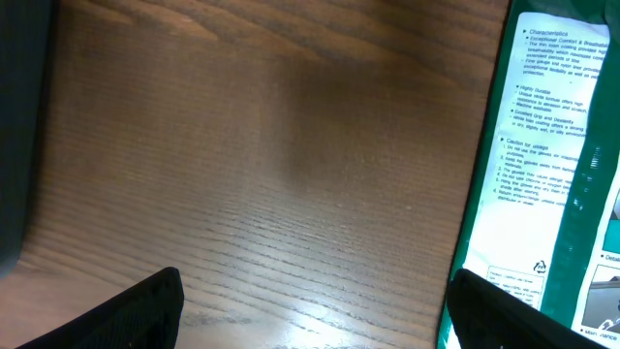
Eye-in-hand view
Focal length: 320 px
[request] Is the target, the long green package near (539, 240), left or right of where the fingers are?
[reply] Relative to the gripper, the long green package near (539, 240) is on the right.
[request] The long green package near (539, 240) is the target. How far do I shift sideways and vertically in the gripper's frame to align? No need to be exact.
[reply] To center the long green package near (539, 240) on the tool axis, the gripper moves 14 centimetres to the right and 5 centimetres down.
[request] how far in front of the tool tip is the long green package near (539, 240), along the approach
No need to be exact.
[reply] Along the tool axis, the long green package near (539, 240) sits beyond the tool tip by 8 centimetres.
